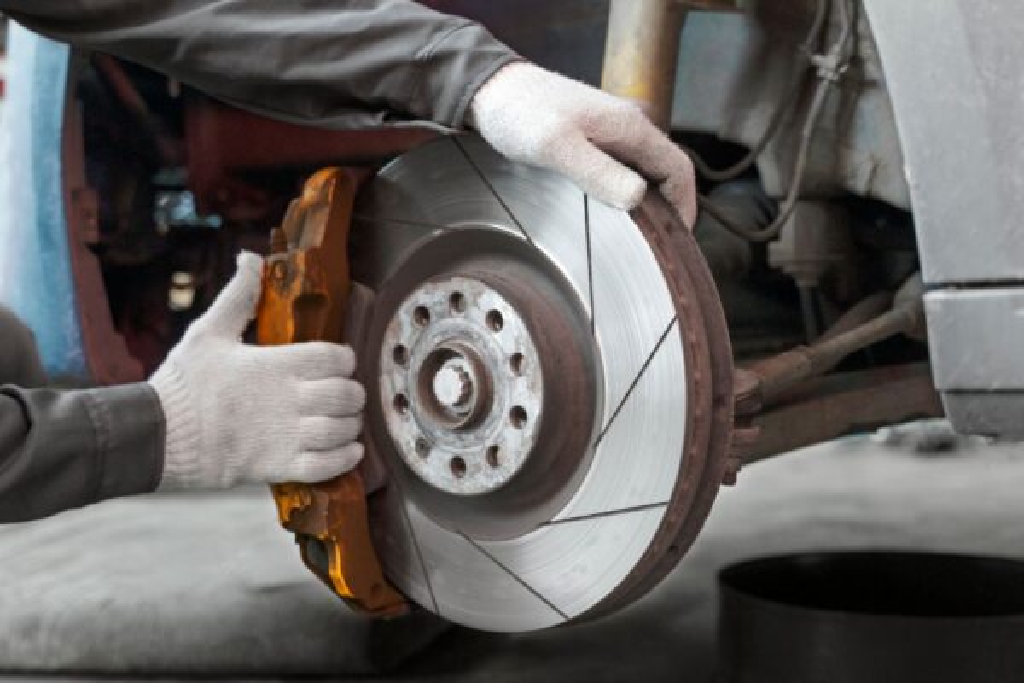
Between the slotted brake disc near column 535, row 390 and the white work glove near column 255, row 400, what's the distance?
0.19 m
How broad is the slotted brake disc?
0.33 m
Tell me the actual length of the orange brake caliper.
0.30 m
Report the depth value at the white work glove near column 255, row 400.
1.27 m
In this picture, how far from the camera is the orange brake caliper?
1.31 m
